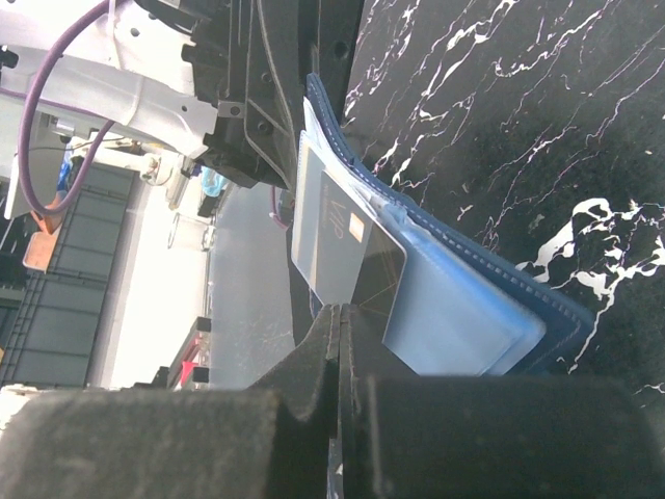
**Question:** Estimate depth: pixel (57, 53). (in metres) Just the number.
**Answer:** 0.356

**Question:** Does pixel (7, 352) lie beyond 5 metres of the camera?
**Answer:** no

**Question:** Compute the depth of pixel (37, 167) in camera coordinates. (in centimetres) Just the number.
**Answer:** 104.0

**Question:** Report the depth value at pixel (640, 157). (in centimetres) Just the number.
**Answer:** 21.2

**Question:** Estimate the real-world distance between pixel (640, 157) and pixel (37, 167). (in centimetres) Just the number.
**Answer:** 117.2

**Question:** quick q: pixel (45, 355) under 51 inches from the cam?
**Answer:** no

